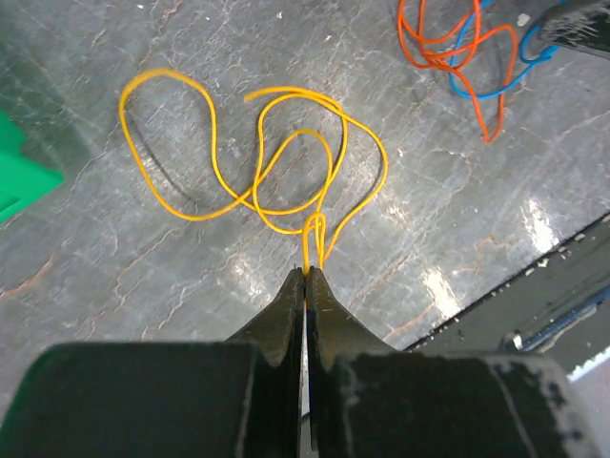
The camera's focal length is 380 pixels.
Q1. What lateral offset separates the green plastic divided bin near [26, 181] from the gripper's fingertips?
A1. 10.8 cm to the left or so.

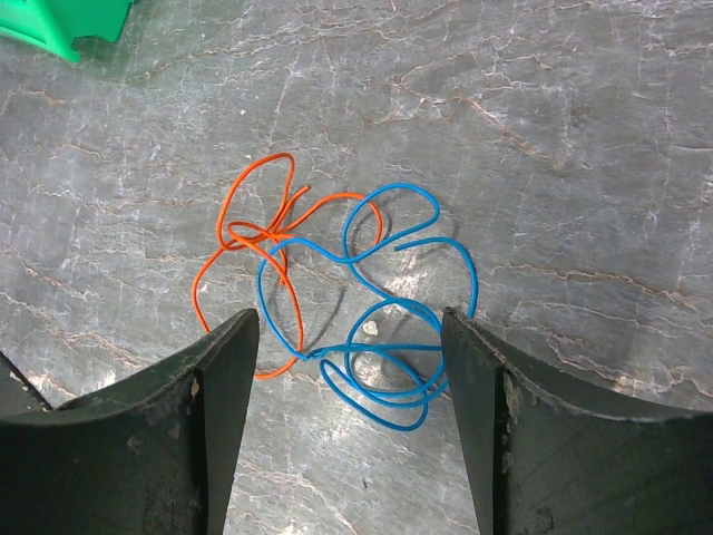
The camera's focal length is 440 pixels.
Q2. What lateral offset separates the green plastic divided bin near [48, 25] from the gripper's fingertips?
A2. 17.0 cm to the left or so.

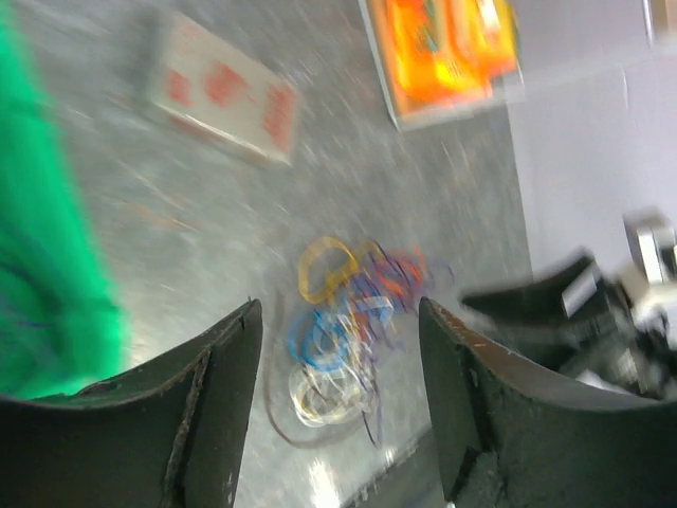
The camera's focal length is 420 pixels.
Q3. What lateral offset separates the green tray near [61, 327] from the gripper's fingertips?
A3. 14.5 cm to the left or so.

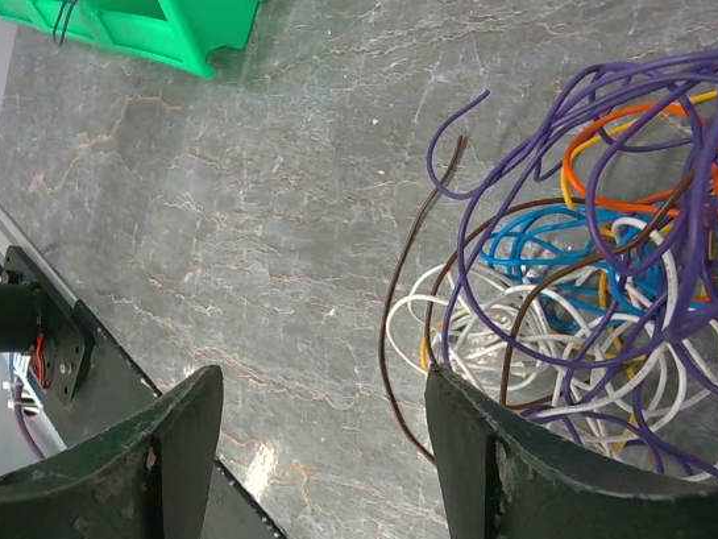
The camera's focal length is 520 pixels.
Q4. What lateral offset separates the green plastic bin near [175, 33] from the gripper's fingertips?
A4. 7.8 cm to the left or so.

